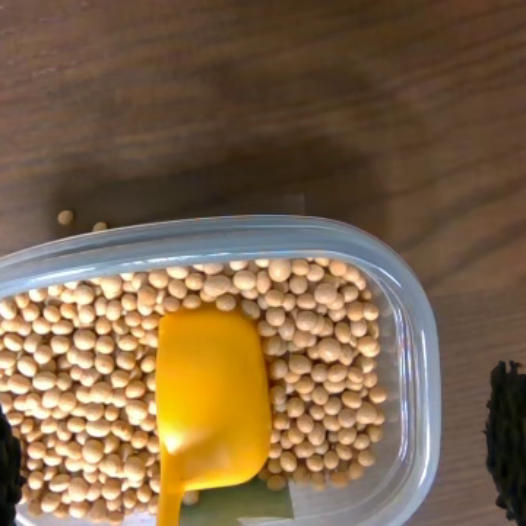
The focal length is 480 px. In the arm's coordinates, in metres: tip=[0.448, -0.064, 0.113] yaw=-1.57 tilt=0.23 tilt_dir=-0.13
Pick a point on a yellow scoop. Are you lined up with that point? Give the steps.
Yellow scoop: pixel (214, 402)
Going straight down, the gripper lands at: (228, 329)
Gap right in the image ≈ -0.005 m
Gap up in the image ≈ -0.022 m
Image right, in the arm's axes = (cos(yaw), sin(yaw)) = (cos(-1.57), sin(-1.57)) = (0.001, -1.000)
Image up, in the arm's axes = (-sin(yaw), cos(yaw)) = (1.000, 0.001)
Move = gap right × image right + gap up × image up = -0.005 × (0.001, -1.000) + (-0.022) × (1.000, 0.001) = (-0.022, 0.005) m
Target = tip + move = (0.448, -0.064) + (-0.022, 0.005) = (0.426, -0.059) m
Distance to move = √((-0.022)² + 0.005²) = 0.023 m
Lined up (within 0.02 m)? 0.023 ≥ 0.02, so no
